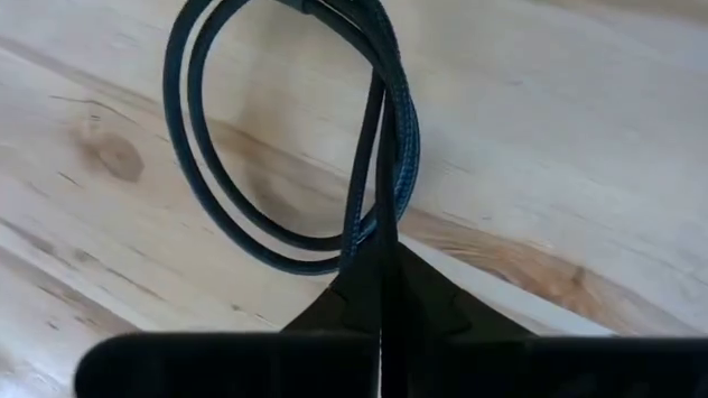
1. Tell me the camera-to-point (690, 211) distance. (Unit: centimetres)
11.8 centimetres.
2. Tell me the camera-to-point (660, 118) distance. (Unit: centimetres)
12.0 centimetres.
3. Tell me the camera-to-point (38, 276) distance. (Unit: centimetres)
16.8 centimetres.
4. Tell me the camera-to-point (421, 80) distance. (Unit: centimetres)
13.6 centimetres.
